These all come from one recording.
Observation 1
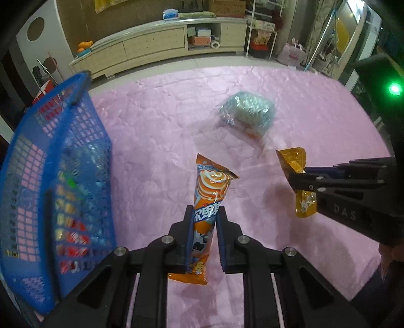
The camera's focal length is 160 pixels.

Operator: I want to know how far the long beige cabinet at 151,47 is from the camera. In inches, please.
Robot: About 38 in.
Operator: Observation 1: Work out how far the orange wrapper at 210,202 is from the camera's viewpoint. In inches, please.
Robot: About 4 in.
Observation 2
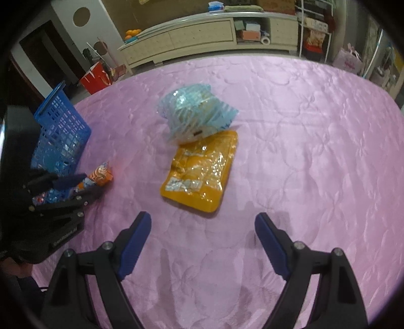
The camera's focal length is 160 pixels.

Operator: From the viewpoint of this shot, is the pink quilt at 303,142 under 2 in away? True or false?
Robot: False.
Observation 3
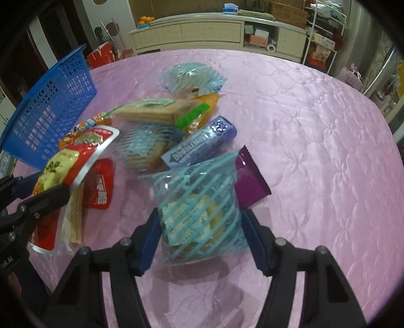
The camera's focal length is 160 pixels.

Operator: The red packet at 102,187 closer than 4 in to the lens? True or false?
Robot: False.
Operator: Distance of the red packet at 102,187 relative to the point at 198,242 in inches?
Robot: About 5 in.
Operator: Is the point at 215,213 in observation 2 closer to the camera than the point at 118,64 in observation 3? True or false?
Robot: True.
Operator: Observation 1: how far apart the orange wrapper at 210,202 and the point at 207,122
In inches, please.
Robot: About 6 in.
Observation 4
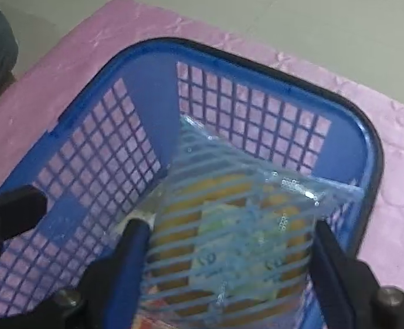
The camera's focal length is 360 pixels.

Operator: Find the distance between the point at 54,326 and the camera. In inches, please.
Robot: About 3 in.
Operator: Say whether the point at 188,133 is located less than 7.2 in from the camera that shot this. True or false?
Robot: True.
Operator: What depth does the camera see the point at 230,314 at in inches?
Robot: About 4 in.
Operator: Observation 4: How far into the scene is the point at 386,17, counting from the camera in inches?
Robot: About 42 in.
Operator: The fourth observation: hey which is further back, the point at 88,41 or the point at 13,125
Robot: The point at 88,41.
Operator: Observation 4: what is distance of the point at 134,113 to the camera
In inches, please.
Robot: About 10 in.
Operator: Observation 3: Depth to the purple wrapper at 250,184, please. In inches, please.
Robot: About 5 in.
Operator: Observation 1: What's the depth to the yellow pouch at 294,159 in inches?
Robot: About 6 in.
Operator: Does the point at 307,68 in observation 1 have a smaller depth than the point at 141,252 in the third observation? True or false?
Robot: False.
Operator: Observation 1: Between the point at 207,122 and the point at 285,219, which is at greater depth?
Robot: The point at 207,122.
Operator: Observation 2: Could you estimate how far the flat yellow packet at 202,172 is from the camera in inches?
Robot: About 6 in.
